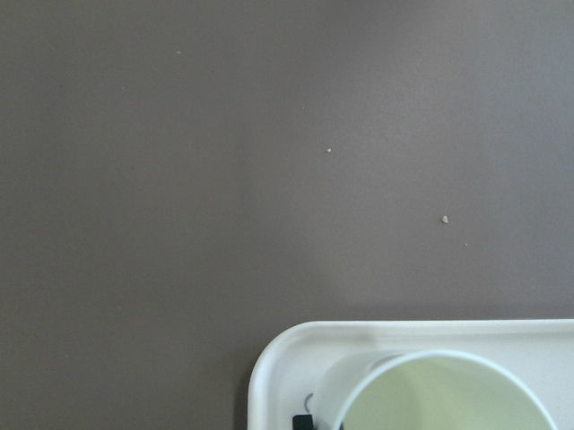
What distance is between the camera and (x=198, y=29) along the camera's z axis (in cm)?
25.4

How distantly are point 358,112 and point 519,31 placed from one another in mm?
139

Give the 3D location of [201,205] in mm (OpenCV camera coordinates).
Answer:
(-47, -7, 230)

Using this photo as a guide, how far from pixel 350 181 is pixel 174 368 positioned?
0.140m

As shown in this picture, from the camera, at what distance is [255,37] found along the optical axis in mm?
258

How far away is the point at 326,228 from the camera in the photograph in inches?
9.33

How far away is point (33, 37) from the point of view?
23.7 cm

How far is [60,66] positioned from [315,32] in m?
0.153

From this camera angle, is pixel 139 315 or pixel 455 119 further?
pixel 455 119

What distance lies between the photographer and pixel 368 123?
10.08 inches

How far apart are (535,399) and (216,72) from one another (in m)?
0.260

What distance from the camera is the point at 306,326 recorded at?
0.212 metres

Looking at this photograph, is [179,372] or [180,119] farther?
[180,119]

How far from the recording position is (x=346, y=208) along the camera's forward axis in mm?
241

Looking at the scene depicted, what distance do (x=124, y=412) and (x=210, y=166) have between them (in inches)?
5.23

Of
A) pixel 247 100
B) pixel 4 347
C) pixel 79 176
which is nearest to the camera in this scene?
pixel 4 347

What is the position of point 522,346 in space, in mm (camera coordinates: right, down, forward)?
(133, 73, 236)

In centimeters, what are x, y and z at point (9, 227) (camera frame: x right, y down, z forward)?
(-14.2, 0.5, 21.3)

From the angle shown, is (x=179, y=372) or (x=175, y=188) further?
(x=175, y=188)

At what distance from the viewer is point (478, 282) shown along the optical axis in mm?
243

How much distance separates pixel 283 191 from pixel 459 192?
4.26 inches

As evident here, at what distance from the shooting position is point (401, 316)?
0.232 metres

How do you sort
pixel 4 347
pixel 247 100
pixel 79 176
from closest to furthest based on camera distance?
pixel 4 347 → pixel 79 176 → pixel 247 100
